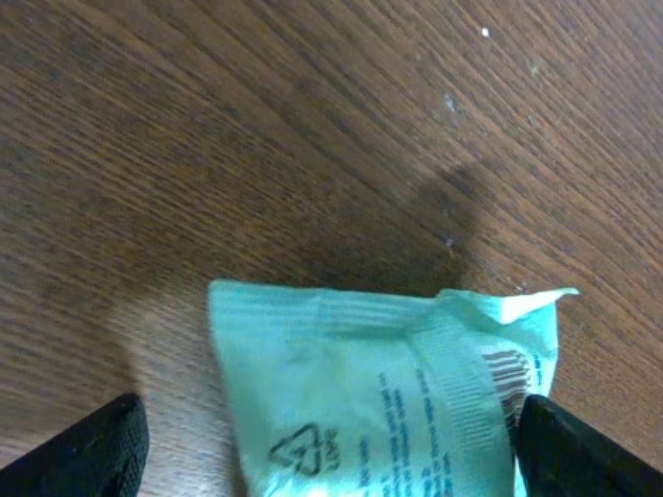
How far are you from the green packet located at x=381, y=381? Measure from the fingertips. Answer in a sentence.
The gap from the gripper tips to the green packet located at x=381, y=381 is around 15 millimeters.
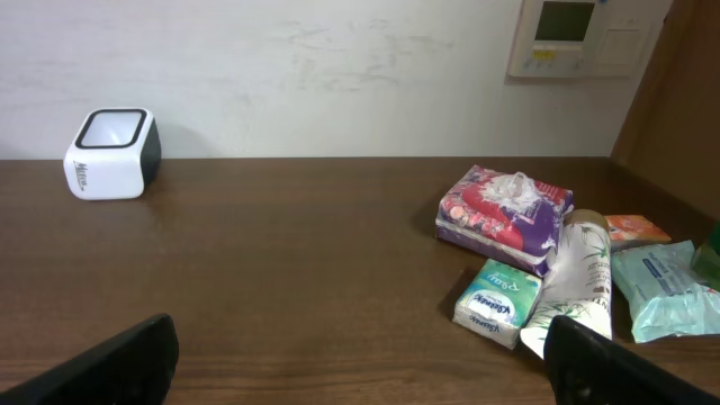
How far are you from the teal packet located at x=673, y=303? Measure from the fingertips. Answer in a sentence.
The gap from the gripper tips to the teal packet located at x=673, y=303 is around 345 millimeters.
